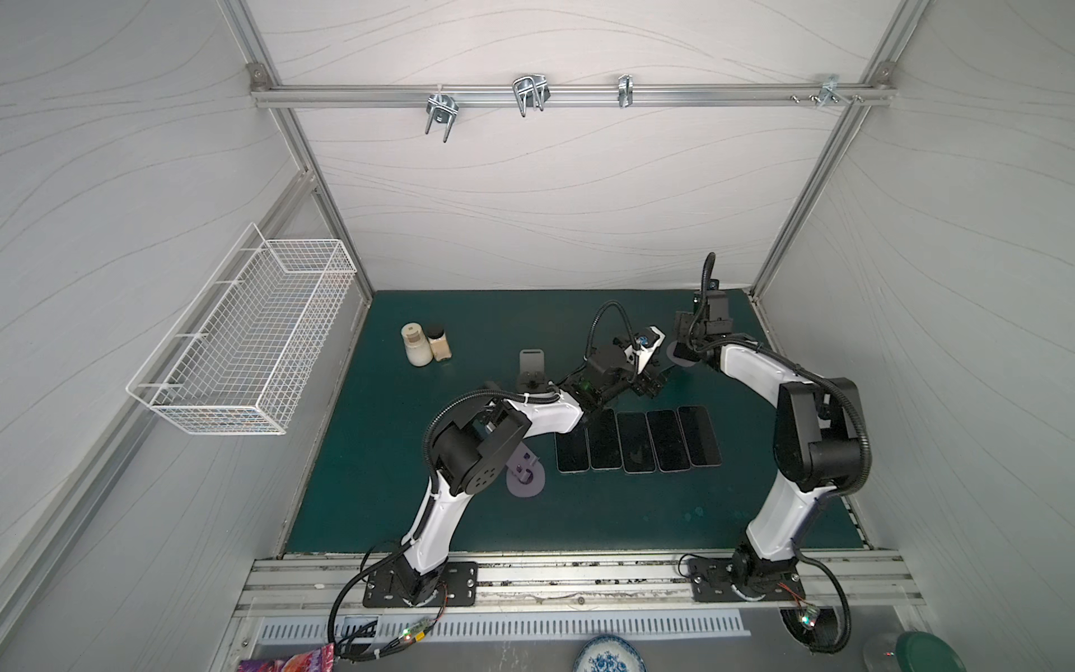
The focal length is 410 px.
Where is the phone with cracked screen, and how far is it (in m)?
(665, 428), 0.946 m
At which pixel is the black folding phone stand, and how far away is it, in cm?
(600, 364), 72.1 cm
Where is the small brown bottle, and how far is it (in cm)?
(437, 337), 101.3 cm
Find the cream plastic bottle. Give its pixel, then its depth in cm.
(419, 353), 105.1 cm
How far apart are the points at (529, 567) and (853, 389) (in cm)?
62.4
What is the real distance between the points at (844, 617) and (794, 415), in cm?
48.2
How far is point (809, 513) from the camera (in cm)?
56.9
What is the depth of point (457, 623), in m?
0.717
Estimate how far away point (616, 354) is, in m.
0.746
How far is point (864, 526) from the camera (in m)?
0.872
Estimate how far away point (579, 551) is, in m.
0.797
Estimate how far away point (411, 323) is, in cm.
100.6
